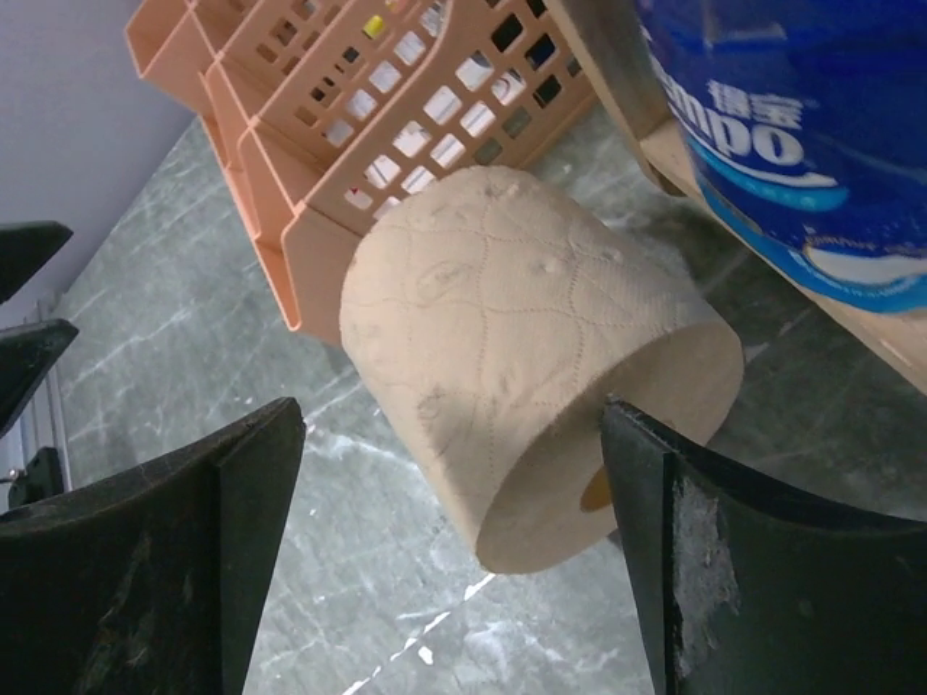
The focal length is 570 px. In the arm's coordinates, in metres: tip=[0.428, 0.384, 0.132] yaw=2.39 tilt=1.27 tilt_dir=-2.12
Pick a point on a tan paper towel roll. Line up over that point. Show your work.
Tan paper towel roll: at (497, 310)
Going straight down, the gripper lands at: (477, 412)
Offset right in the picture ~ 0.005 m
Offset up in the picture ~ 0.030 m
Picture right, in the arm's axes = (cos(yaw), sin(yaw)) = (cos(2.39), sin(2.39)) = (-0.731, 0.683)
Picture up, in the arm's axes = (-sin(yaw), cos(yaw)) = (-0.683, -0.731)
Move = offset right * picture right + offset up * picture up = 0.005 * (-0.731, 0.683) + 0.030 * (-0.683, -0.731) = (-0.024, -0.019) m
Goal = tip + move = (0.428, 0.384) + (-0.024, -0.019) = (0.404, 0.365) m
Distance to move = sqrt((-0.024)**2 + (-0.019)**2) = 0.031 m
Lined up to begin with (within 0.02 m)? 0.031 >= 0.02, so no
